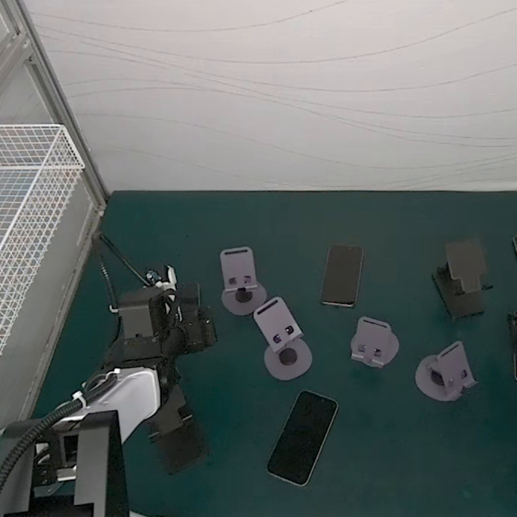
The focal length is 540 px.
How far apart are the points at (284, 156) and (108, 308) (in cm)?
57.4
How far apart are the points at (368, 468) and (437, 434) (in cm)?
12.9
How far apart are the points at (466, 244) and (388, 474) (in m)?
0.42
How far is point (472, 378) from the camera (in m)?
0.92
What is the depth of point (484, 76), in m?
1.03
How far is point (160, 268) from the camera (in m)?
0.83
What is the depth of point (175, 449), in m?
0.87
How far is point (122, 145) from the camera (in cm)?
114.8
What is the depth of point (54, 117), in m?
1.07
